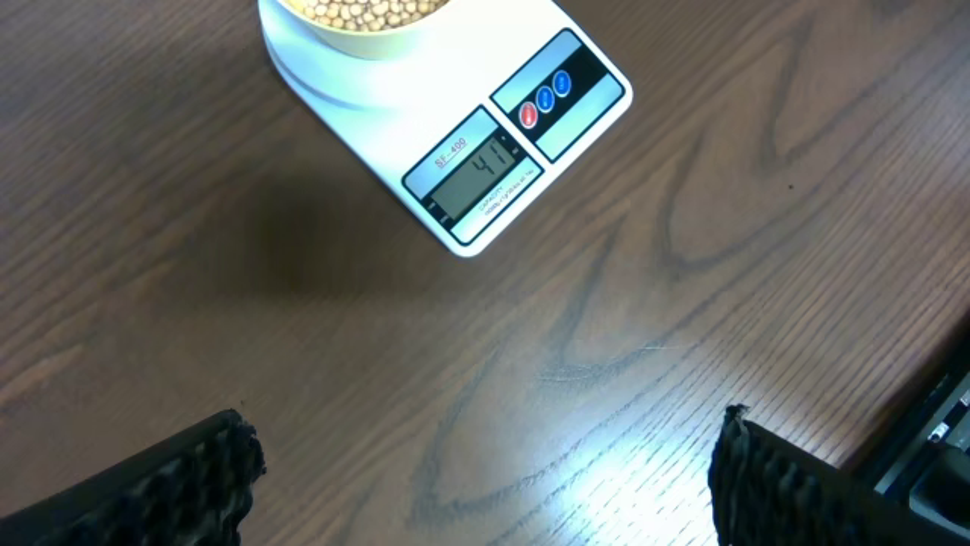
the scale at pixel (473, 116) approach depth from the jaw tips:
233 mm
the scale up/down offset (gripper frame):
28 mm up
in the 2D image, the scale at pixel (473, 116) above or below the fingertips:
above
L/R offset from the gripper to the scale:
9 mm left
